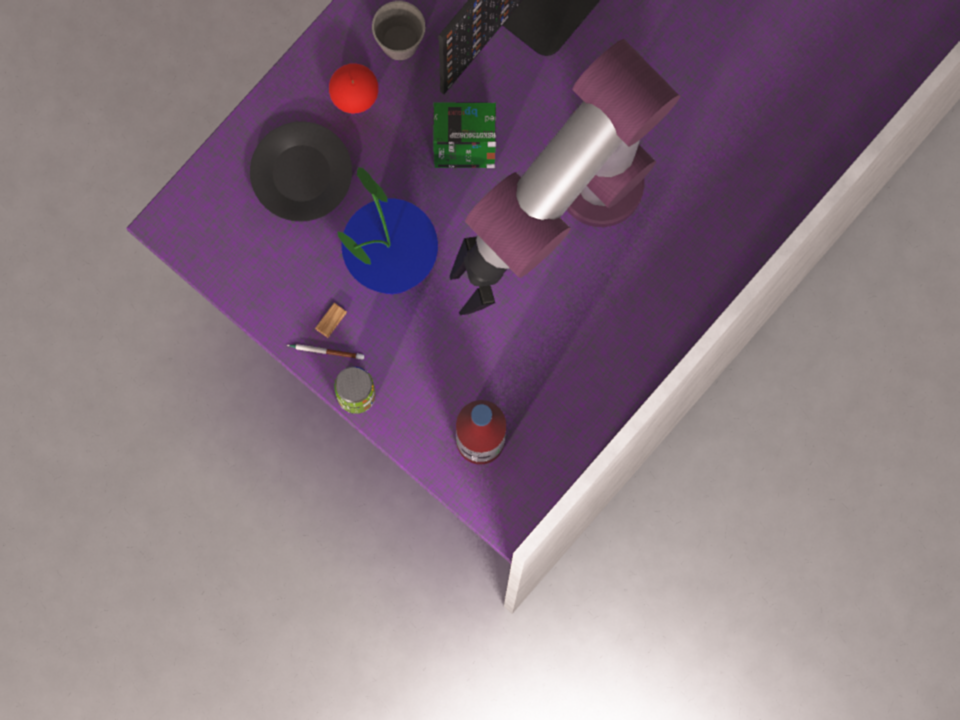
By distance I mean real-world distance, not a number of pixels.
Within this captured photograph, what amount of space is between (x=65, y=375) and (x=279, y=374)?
0.391 m

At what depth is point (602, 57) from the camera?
4251mm

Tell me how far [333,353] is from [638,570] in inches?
38.25

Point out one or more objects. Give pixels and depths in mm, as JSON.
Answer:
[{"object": "pen", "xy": [328, 351], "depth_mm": 4814}, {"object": "bottle", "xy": [480, 432], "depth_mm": 4569}]

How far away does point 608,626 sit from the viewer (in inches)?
217.35

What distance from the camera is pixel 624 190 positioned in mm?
4650

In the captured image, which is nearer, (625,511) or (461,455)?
(461,455)

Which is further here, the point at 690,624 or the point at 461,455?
the point at 690,624

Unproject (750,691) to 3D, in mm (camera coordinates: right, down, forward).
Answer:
(487, 597, 5504)

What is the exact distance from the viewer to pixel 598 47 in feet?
16.079

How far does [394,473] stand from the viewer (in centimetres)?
556.1

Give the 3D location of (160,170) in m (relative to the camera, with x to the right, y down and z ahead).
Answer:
(-0.590, -0.350, 5.646)

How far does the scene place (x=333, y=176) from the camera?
4.858 meters

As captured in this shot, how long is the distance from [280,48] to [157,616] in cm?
107.7

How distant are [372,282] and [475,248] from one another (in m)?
0.290

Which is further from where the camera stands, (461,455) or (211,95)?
(211,95)

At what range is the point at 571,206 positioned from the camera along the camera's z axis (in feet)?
15.829

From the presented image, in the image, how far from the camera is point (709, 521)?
555.1 centimetres
